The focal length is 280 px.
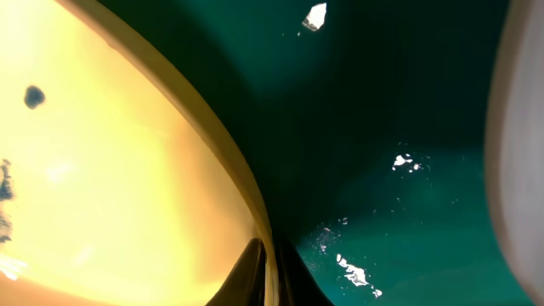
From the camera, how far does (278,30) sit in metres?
0.062

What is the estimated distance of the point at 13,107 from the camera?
87 millimetres

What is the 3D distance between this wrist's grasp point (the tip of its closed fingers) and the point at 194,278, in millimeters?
45

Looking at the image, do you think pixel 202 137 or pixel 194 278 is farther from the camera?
pixel 194 278

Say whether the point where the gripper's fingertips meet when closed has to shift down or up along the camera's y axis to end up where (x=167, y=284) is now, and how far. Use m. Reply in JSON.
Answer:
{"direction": "down", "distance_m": 0.026}

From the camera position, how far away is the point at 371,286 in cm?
10.4

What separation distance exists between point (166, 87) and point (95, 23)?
0.021 m

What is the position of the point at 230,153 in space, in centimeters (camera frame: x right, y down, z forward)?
(-1.1, 0.0, 8.1)

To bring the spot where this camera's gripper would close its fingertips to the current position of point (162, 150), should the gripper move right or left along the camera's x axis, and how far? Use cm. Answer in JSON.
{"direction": "left", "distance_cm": 3.3}

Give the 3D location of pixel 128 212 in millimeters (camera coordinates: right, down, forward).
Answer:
(-53, 23, 104)

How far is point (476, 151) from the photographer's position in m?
0.064

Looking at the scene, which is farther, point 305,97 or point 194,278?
point 194,278

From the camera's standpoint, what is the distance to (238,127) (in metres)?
0.079

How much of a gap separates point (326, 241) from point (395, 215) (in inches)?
1.03

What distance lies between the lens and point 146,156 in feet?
0.286

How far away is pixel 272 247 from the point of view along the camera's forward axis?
95mm

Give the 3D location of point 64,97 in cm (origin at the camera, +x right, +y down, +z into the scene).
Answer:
(-6.0, -1.6, 8.0)

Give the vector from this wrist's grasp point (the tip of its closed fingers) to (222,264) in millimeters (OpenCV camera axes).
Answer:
(-19, 10, 15)

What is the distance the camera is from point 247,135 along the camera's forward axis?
8.0cm

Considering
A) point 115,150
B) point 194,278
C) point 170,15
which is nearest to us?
point 170,15

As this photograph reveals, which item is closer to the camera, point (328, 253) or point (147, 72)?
point (147, 72)

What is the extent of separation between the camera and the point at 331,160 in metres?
0.078

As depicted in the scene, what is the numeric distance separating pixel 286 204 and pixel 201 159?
0.031 metres

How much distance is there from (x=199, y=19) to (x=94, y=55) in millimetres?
30

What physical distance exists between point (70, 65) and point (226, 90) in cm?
4.2

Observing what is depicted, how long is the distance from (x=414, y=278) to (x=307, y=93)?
3.01 inches

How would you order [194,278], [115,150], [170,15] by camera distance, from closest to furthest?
[170,15] → [115,150] → [194,278]
